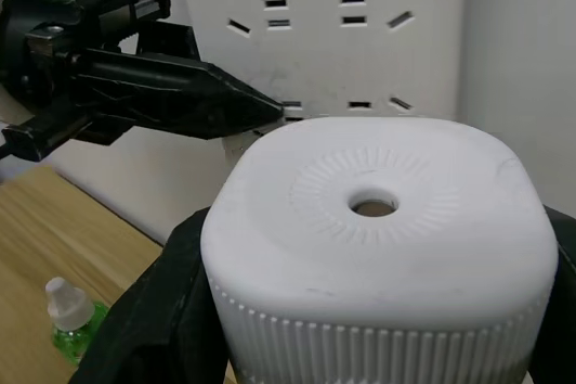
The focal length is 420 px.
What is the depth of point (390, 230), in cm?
6.6
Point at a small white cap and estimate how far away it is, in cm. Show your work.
Pixel: (70, 308)
Edges: (51, 279), (81, 325)
Size in the image = √((81 − 51)² + (325 − 279)²) = 55 px
Actual size ≈ 4.5 cm
Depth = focal length × actual size / size in the image = 420 × 4.5 / 55 = 34.4 cm
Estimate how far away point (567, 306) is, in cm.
6.6
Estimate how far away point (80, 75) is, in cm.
14.6
